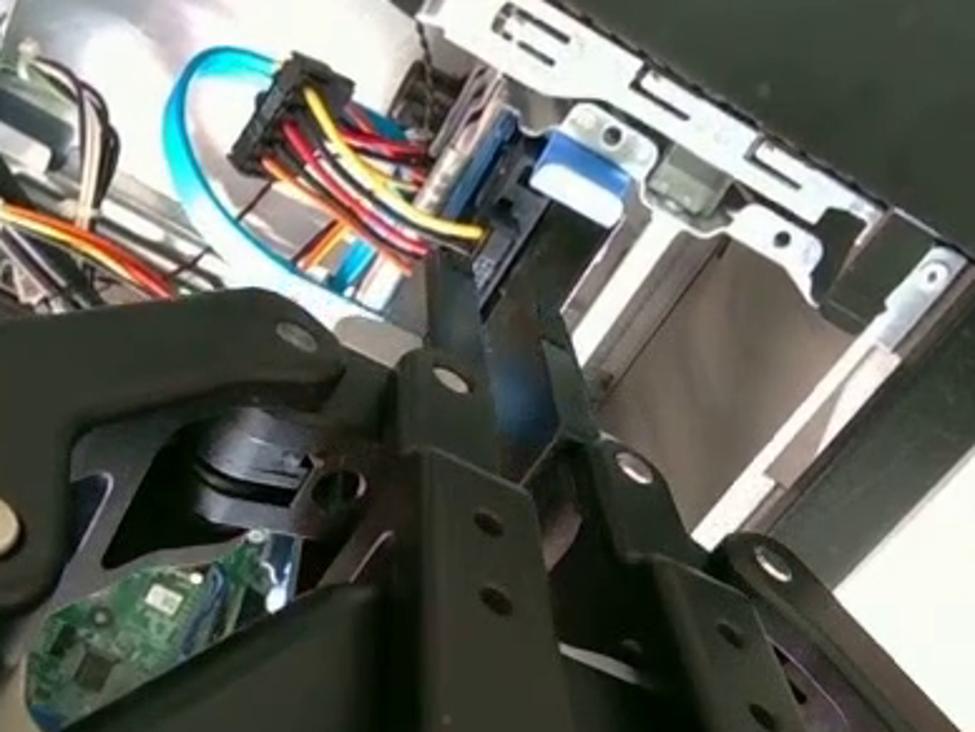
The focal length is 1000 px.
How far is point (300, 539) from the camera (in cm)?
11.5
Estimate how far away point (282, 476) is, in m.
0.110
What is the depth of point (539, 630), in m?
0.082
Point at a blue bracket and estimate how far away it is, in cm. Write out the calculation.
Pixel: (576, 177)
Edge pixels: (538, 157), (627, 203)
Apparent size = √((627 − 538)² + (203 − 157)²) = 100 px
True size ≈ 1.8 cm
Depth = focal length × true size / apparent size = 1000 × 1.8 / 100 = 18.0 cm
